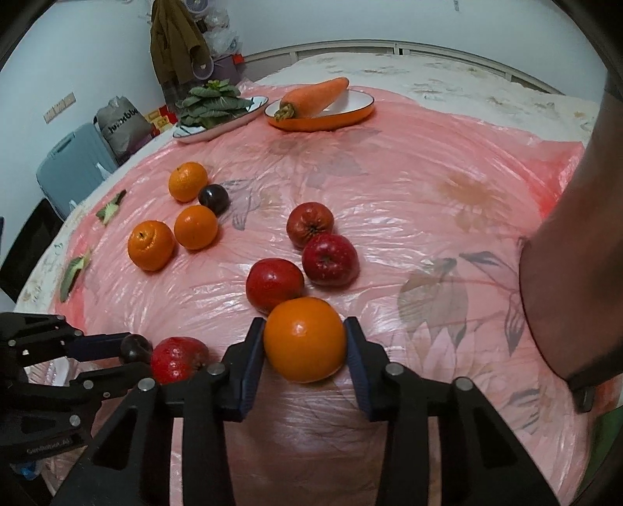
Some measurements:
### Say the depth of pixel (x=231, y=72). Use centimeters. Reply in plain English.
Around 149.3cm.

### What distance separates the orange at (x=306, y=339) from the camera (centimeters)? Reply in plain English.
It's about 9.3cm away.

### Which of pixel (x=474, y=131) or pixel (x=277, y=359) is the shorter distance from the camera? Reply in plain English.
Pixel (x=277, y=359).

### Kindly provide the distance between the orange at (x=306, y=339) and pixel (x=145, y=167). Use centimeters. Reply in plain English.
About 39.4cm, straight-line.

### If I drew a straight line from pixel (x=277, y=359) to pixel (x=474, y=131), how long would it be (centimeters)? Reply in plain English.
Straight line: 33.8cm.

